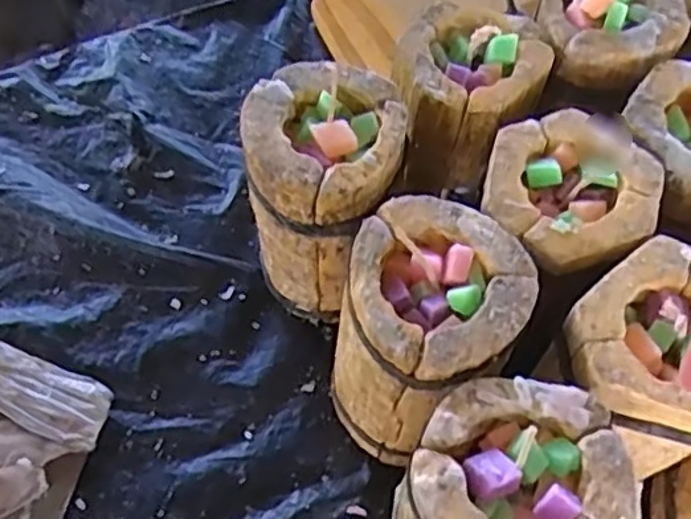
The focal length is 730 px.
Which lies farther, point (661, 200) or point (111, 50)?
point (111, 50)

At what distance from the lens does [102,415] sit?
18.01 inches

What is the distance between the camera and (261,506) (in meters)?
0.44

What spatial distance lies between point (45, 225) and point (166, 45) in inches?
7.74

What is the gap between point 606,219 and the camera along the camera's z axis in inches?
14.79

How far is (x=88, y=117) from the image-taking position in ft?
1.91

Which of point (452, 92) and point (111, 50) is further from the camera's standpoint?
point (111, 50)

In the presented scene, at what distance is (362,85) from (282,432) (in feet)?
0.72

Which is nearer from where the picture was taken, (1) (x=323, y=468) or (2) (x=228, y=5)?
(1) (x=323, y=468)

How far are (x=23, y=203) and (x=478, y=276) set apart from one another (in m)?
0.34

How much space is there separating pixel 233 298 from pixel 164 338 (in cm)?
5.3

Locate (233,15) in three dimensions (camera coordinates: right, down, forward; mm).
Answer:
(-98, -214, 645)

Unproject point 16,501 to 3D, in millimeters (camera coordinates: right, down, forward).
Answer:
(-193, 141, 430)

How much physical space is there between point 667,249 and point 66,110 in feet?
1.49

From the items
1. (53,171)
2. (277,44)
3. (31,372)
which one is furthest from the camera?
(277,44)

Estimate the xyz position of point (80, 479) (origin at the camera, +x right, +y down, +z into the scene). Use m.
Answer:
(-0.160, 0.133, 0.443)

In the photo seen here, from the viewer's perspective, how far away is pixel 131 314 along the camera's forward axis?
0.50 meters

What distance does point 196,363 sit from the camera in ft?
1.59

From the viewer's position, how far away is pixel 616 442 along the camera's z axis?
12.44 inches

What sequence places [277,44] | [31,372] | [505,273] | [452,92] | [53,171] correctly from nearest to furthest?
[505,273], [452,92], [31,372], [53,171], [277,44]

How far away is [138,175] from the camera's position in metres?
0.56

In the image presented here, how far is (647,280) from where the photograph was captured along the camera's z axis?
14.09 inches

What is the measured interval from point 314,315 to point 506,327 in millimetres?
189
